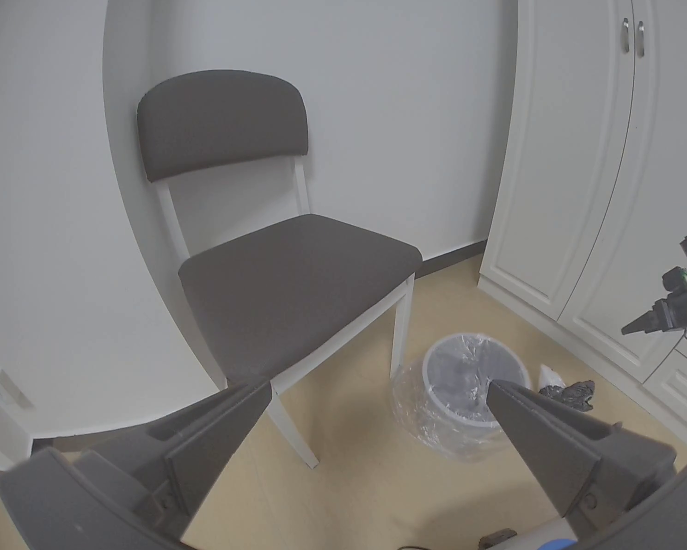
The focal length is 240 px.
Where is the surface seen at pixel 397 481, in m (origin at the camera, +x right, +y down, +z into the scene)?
(0.109, 0.485, 0.446)

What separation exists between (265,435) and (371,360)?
38.6 cm

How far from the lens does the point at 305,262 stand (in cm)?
42.7

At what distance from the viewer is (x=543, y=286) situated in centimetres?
69.7

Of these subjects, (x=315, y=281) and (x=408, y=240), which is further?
(x=408, y=240)

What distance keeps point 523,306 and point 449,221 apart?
20.20 inches

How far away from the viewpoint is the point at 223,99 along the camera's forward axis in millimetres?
398

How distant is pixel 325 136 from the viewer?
630mm

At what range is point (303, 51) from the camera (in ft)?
1.57

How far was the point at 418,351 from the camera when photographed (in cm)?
77.3

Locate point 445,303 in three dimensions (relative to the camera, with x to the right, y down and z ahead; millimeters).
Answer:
(433, 125, 963)

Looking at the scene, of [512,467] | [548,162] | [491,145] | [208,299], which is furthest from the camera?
[491,145]

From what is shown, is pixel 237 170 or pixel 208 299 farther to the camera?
pixel 237 170

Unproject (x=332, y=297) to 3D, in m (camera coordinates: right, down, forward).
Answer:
(-0.017, 0.032, 0.344)

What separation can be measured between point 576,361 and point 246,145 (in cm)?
124.1

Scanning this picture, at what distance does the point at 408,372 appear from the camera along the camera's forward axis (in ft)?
1.56

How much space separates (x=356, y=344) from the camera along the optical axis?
0.81m

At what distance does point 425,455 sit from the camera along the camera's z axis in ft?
1.60

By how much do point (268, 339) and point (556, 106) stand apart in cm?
95.9

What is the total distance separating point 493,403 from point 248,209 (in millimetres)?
687

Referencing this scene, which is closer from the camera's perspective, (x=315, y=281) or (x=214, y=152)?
(x=315, y=281)

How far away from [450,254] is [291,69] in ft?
3.48

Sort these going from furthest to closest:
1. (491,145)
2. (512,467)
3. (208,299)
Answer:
(491,145), (512,467), (208,299)
